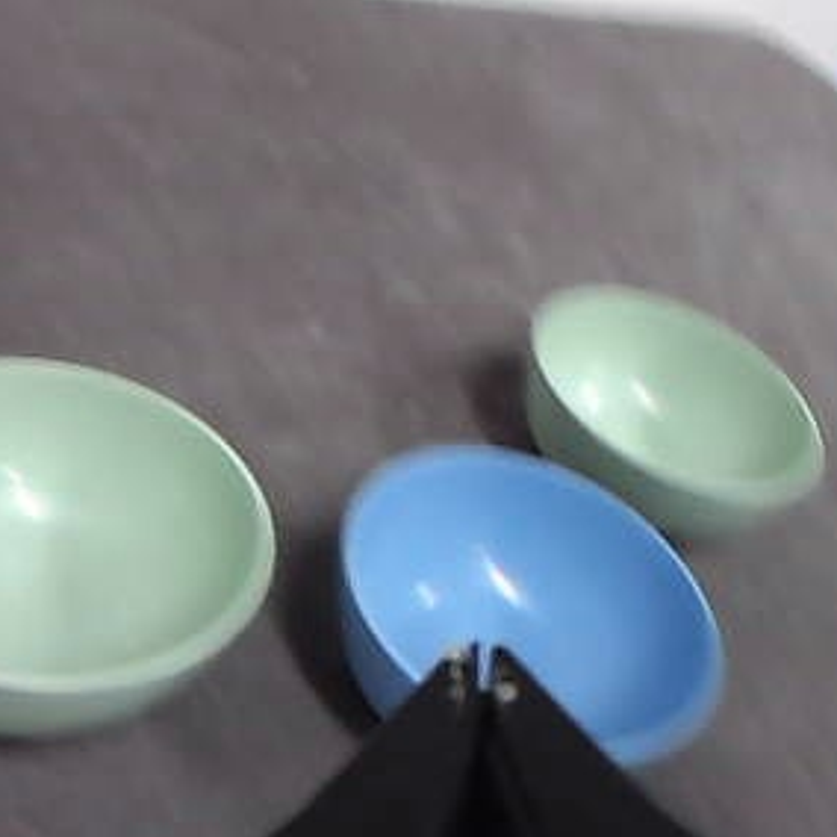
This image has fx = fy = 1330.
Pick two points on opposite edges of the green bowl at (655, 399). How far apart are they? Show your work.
True size ≈ 13.9 cm
Edge pixels: (535, 325), (803, 496)
Size in the image = √((803 − 535)² + (496 − 325)²) = 318 px
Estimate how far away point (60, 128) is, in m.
0.675
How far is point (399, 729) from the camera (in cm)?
11.1
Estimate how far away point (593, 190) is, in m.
0.852
